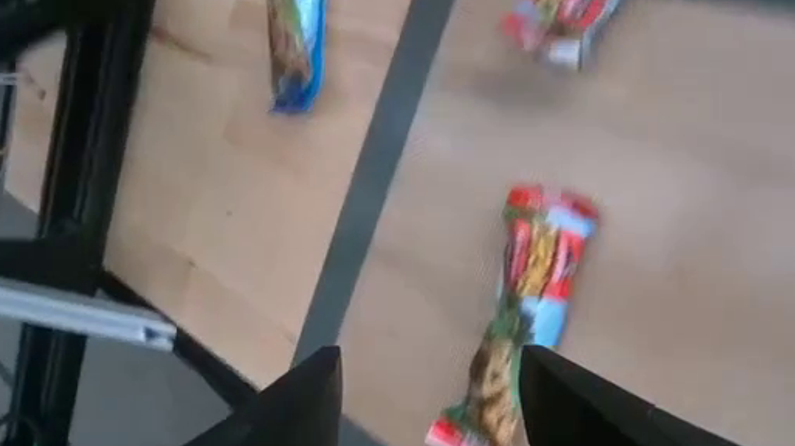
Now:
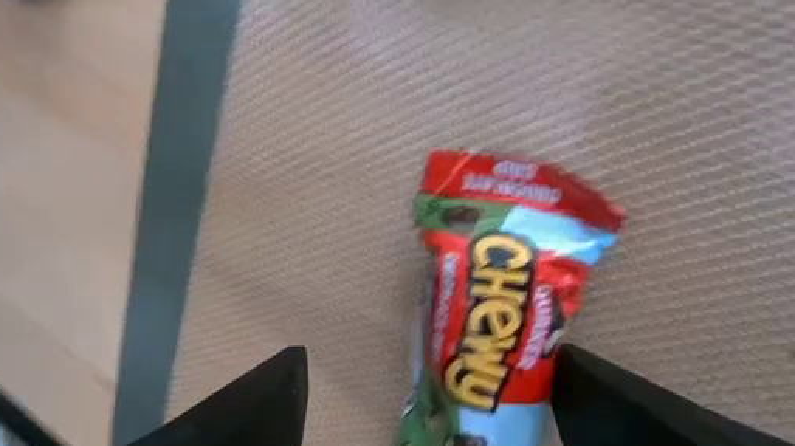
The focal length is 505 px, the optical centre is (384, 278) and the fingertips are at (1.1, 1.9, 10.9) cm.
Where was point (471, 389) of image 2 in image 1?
[527, 292]
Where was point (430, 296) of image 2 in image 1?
[508, 253]
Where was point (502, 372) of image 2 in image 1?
[542, 284]
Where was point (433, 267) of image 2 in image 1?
[510, 239]
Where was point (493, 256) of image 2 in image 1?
[540, 232]
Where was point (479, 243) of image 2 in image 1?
[533, 226]
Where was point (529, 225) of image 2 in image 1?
[557, 217]
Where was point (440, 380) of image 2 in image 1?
[513, 289]
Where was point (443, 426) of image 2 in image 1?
[514, 312]
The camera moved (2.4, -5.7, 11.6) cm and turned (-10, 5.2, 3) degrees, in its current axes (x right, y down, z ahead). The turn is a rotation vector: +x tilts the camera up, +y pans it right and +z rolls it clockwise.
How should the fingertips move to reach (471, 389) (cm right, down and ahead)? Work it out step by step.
Same point in image 1: (527, 292)
Lens distortion: small
Without the rotation = (527, 292) rotated by (10, -5.2, -3) degrees = (478, 198)
Disparity in y = 198 - 389 = -191 px
Pixels from centre = 198 - 278 = -80 px
Depth = (focal length · move down - pixels from centre · move ahead) / disparity = (505 · (-5.7) - (-80) · 11.6) / (-191) = (-2878.5 - (-928)) / (-191) = -1950.5 / (-191) = 10.2 cm
Right of the camera = (x - centre x) · depth / focal length = (471 - 384) · 10.2 / 505 = 1.8 cm
Down from the camera = (y - centre y) · depth / focal length = (389 - 278) · 10.2 / 505 = 2.2 cm
From the fingertips = (right, down, depth) - fingertips = (1.8, 2.2, 10.2) - (1.1, 1.9, 10.9) = (0.7, 0.3, -0.7) cm
Would the fingertips close on that exact spot? yes
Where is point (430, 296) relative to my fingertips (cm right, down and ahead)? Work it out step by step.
Same point in image 1: (508, 253)
Lens distortion: small
Without the rotation = (508, 253) rotated by (10, -5.2, -3) degrees = (459, 159)
Disparity in y = 159 - 296 = -137 px
Pixels from centre = 159 - 278 = -119 px
Depth = (focal length · move down - pixels from centre · move ahead) / disparity = (505 · (-5.7) - (-119) · 11.6) / (-137) = (-2878.5 - (-1380.4)) / (-137) = -1498.1 / (-137) = 10.9 cm
Right of the camera = (x - centre x) · depth / focal length = (430 - 384) · 10.9 / 505 = 1.0 cm
Down from the camera = (y - centre y) · depth / focal length = (296 - 278) · 10.9 / 505 = 0.4 cm
From the fingertips = (right, down, depth) - fingertips = (1.0, 0.4, 10.9) - (1.1, 1.9, 10.9) = (-0.1, -1.5, 0.0) cm
Would the fingertips close on that exact spot? maybe
